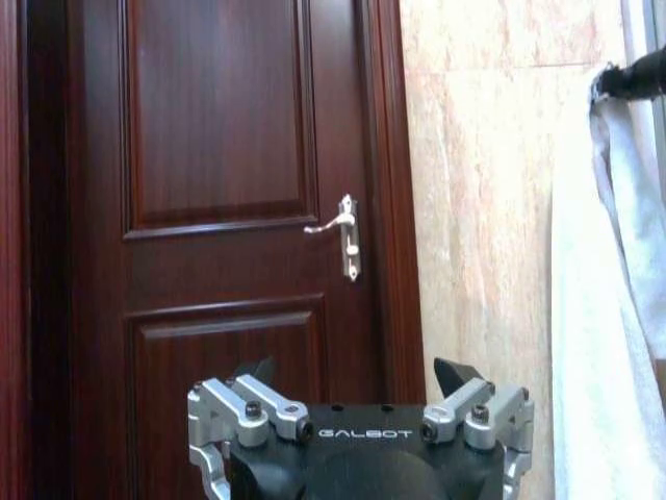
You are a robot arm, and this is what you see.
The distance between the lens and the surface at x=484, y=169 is 71.6 centimeters.
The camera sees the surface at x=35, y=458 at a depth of 64.6 centimeters.
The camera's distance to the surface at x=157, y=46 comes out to 79.6 centimeters.
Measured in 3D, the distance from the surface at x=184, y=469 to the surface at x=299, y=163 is 57.4 centimeters.
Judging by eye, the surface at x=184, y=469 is 74.2 centimeters from the camera.
